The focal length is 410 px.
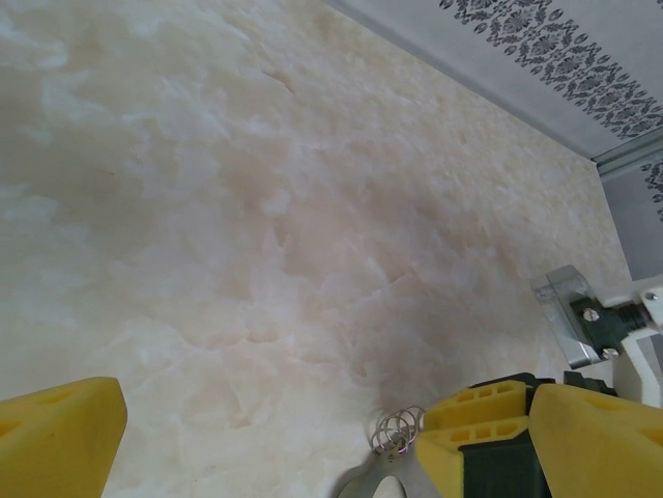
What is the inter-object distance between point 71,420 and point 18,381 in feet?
0.400

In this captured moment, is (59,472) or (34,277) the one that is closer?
(59,472)

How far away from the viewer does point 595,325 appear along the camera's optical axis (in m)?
0.176

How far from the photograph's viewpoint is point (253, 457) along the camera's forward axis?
21.2 cm

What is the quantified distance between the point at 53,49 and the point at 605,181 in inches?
33.12

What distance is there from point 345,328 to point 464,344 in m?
0.124

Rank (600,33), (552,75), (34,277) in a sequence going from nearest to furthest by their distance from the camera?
1. (34,277)
2. (600,33)
3. (552,75)

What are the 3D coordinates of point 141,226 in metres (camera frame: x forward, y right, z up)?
(0.216, -0.098, 0.014)

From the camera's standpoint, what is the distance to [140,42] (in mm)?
251

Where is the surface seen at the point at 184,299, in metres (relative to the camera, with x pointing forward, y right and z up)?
(0.218, -0.075, -0.025)

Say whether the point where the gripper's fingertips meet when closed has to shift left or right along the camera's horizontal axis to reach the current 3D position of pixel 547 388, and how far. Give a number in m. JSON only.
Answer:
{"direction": "right", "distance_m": 0.048}

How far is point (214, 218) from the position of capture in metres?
0.243

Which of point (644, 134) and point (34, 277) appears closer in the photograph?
point (34, 277)

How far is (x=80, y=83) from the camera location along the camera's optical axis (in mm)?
221

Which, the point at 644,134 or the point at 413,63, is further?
the point at 644,134

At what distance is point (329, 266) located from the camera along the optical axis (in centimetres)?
28.1

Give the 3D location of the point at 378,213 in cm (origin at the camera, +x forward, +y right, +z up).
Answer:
(32.6, 4.3, 3.1)

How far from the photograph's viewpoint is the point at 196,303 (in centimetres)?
22.0

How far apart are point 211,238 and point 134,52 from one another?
12.5 centimetres

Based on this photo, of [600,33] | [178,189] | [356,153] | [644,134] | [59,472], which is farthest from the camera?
[644,134]

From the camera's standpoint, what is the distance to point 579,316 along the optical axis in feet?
0.590

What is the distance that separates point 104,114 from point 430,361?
0.886ft

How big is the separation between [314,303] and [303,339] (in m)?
0.025

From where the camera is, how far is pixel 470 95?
486 millimetres

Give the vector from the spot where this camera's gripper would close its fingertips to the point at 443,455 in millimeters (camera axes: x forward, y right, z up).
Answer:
(106, 58, -66)

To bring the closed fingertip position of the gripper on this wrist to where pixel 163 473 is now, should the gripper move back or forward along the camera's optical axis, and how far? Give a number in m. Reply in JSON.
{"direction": "forward", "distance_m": 0.093}

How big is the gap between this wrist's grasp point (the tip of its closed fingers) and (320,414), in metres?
0.161
